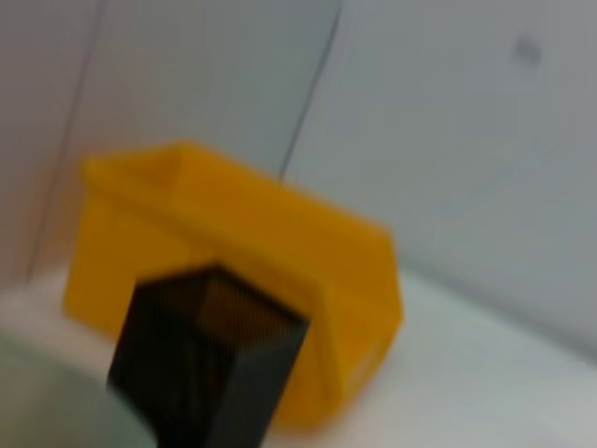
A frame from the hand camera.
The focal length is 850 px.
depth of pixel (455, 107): 893 mm
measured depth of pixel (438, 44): 886 mm
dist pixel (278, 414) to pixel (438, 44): 481 mm
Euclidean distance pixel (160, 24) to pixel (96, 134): 95 mm
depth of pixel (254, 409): 468 mm
